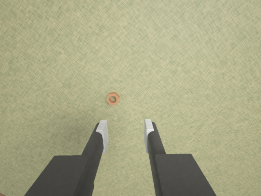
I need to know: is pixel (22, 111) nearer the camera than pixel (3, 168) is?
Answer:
yes
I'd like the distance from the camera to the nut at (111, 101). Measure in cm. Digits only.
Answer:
29.5
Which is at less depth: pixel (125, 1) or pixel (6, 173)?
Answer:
pixel (125, 1)
